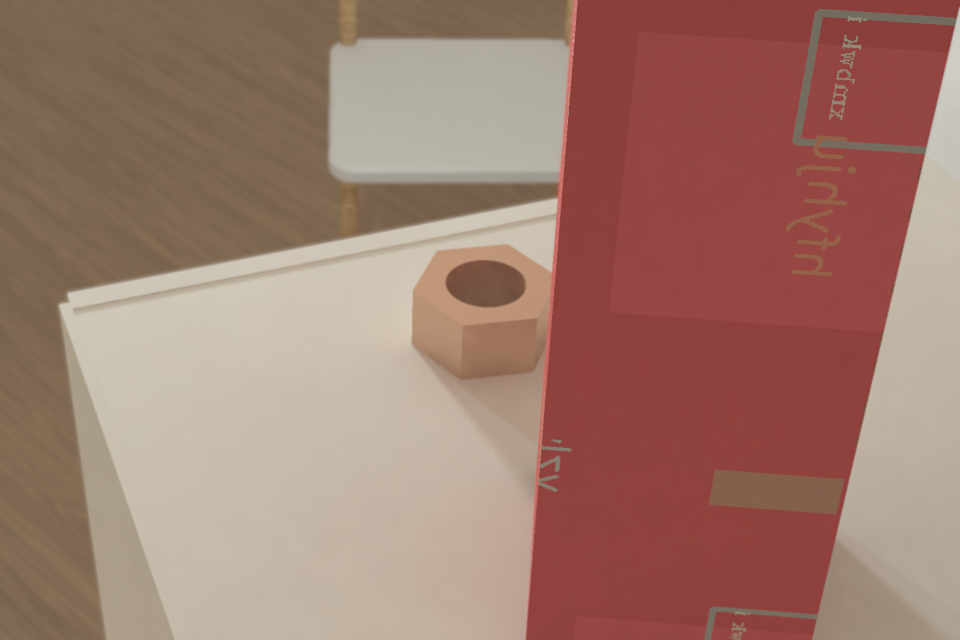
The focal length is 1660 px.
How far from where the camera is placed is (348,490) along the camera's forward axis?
45.0 centimetres

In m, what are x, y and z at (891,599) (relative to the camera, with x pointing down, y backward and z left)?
(0.072, -0.426, -0.105)

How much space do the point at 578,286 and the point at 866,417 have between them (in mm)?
175

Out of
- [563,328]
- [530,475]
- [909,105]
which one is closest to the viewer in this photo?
[909,105]

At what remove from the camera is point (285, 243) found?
3.121 metres

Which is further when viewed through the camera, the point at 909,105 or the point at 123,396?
the point at 123,396

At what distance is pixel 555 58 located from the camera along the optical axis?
2777 millimetres

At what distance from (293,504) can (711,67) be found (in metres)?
0.192

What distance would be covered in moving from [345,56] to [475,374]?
232.0 cm

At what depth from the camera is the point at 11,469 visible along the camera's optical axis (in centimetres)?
259.6

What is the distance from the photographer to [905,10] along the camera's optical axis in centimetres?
29.8

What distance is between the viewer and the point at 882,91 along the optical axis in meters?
0.308

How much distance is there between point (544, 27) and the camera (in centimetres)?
386.7

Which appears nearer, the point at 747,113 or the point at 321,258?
the point at 747,113

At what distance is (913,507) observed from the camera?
45.4 centimetres

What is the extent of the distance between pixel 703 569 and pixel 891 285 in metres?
0.088

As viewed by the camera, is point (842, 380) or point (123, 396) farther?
point (123, 396)

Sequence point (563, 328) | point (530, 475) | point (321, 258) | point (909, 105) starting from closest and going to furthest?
point (909, 105)
point (563, 328)
point (530, 475)
point (321, 258)

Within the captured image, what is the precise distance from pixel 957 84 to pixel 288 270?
72.9 cm

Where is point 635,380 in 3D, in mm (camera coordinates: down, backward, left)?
(13, -353, -33)

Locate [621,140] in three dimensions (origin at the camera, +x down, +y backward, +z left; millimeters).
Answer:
(-34, -318, -27)

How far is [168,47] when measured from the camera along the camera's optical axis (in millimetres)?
3717

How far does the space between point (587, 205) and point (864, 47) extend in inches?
2.40
